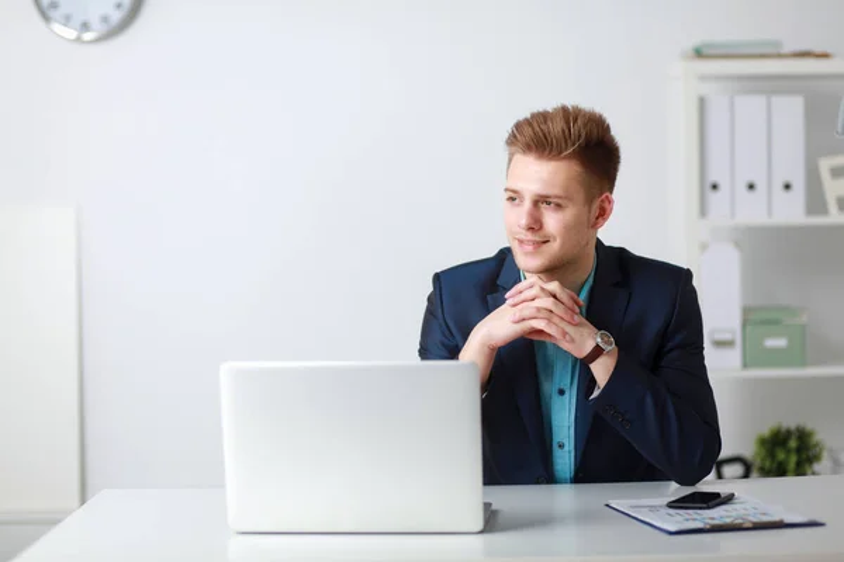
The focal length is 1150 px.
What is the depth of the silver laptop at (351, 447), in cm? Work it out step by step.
Endpoints: (222, 447), (482, 447)
Actual span ~ 37.4 cm
Apparent span = 482 - 222 = 260 px
Distance from the camera = focal length * actual span / apparent span = 1150 * 37.4 / 260 = 165.4 cm
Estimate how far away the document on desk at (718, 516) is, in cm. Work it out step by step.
Endpoints: (606, 503), (824, 523)
Actual span ~ 32.5 cm
Apparent span = sqrt((824 - 606)**2 + (523 - 503)**2) = 219 px
Distance from the camera = focal length * actual span / apparent span = 1150 * 32.5 / 219 = 170.7 cm
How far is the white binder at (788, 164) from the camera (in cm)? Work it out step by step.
Endpoints: (787, 94), (788, 219)
Actual span ~ 37.3 cm
Apparent span = sqrt((788 - 787)**2 + (219 - 94)**2) = 125 px
Distance from the camera = focal length * actual span / apparent span = 1150 * 37.3 / 125 = 343.2 cm
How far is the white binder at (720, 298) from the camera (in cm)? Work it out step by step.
Endpoints: (719, 241), (723, 370)
Actual span ~ 38.7 cm
Apparent span = sqrt((723 - 719)**2 + (370 - 241)**2) = 129 px
Distance from the camera = focal length * actual span / apparent span = 1150 * 38.7 / 129 = 345.0 cm
